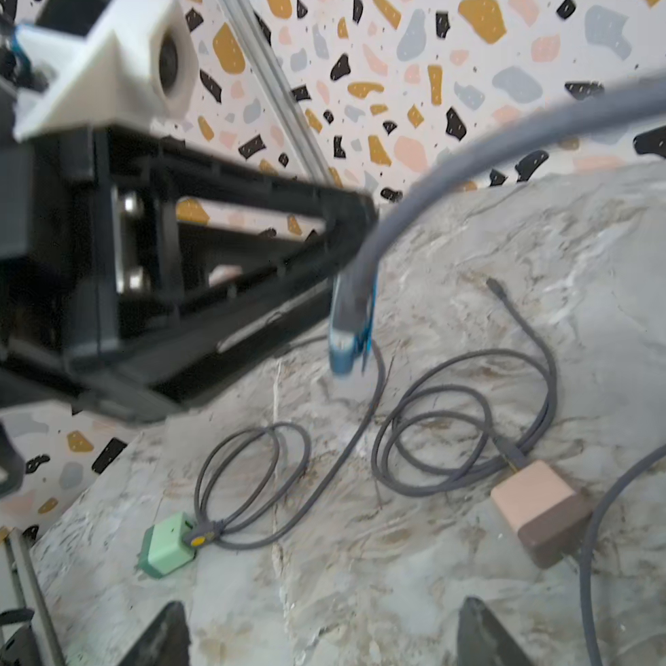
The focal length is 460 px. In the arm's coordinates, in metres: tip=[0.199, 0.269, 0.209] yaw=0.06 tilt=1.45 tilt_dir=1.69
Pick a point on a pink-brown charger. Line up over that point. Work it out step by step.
Pink-brown charger: pixel (539, 510)
Going straight down, the gripper lands: below the picture
Gap right in the picture ≈ 0.053 m
Gap up in the picture ≈ 0.124 m
Picture right, in the arm's axes = (cos(yaw), sin(yaw)) = (cos(0.06), sin(0.06)) = (0.998, 0.060)
Picture up, in the arm's axes = (-sin(yaw), cos(yaw)) = (-0.060, 0.998)
Move = gap right · picture right + gap up · picture up = 0.053 · (0.998, 0.060) + 0.124 · (-0.060, 0.998) = (0.045, 0.127) m
New position = tip + move = (0.199, 0.269) + (0.045, 0.127) = (0.244, 0.396) m
Length of the move = √(0.045² + 0.127²) = 0.135 m
Already lined up (within 0.02 m)? 0.135 ≥ 0.02, so no
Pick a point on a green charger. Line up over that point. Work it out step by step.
Green charger: pixel (167, 545)
Going straight down, the gripper lands: below the picture
Gap right in the picture ≈ -0.247 m
Gap up in the picture ≈ 0.202 m
Picture right, in the arm's axes = (cos(yaw), sin(yaw)) = (cos(0.06), sin(0.06)) = (0.998, 0.060)
Picture up, in the arm's axes = (-sin(yaw), cos(yaw)) = (-0.060, 0.998)
Move = gap right · picture right + gap up · picture up = -0.247 · (0.998, 0.060) + 0.202 · (-0.060, 0.998) = (-0.259, 0.187) m
New position = tip + move = (0.199, 0.269) + (-0.259, 0.187) = (-0.060, 0.456) m
Length of the move = √((-0.259)² + 0.187²) = 0.319 m
Already lined up (within 0.02 m)? 0.319 ≥ 0.02, so no
